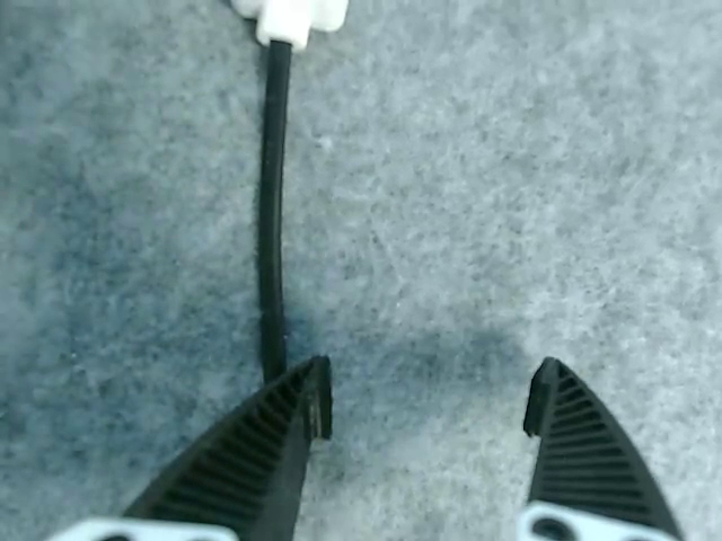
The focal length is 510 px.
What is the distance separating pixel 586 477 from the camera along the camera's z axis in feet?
0.27

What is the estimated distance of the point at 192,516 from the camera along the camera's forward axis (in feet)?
0.25

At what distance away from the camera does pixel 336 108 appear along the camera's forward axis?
127 millimetres

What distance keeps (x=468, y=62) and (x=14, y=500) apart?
0.15 meters

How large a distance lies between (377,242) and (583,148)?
0.195ft

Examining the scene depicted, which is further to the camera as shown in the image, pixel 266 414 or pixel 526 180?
pixel 526 180

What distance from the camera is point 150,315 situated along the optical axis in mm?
119

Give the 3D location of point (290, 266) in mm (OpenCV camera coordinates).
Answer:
(-21, -1, 124)

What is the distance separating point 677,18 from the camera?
13.7 cm

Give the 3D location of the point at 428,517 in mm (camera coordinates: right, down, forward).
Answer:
(13, 60, 123)

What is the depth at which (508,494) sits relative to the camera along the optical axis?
12.6 cm

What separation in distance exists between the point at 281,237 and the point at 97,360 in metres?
0.05

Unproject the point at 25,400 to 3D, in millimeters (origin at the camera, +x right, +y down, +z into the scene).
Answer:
(-80, 29, 116)

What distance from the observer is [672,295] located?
132 mm

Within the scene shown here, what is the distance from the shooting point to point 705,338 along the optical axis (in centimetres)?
13.3

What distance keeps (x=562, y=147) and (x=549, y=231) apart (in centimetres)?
2.2

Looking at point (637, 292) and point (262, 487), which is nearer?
point (262, 487)

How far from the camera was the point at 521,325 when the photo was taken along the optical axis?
0.13 metres

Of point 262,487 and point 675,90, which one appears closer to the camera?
point 262,487

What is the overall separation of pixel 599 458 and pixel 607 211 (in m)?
0.07

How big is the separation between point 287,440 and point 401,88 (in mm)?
88
